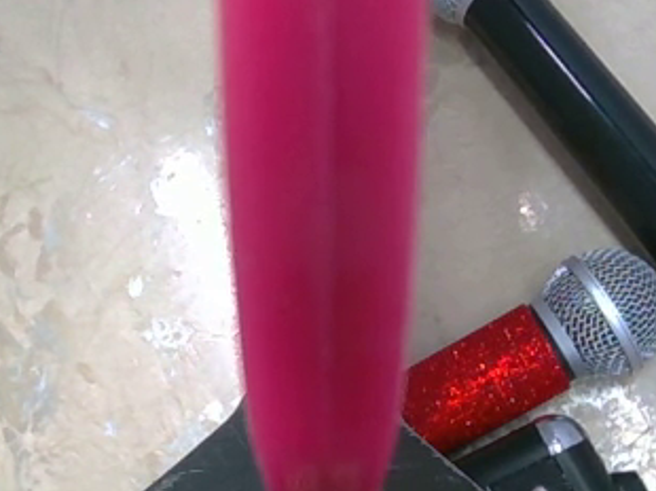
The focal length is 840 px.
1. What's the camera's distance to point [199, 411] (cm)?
38.9 cm.
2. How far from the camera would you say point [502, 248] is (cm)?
37.3 cm.
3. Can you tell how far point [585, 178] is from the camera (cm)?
37.2 cm.
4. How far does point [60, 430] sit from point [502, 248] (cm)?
23.0 cm.
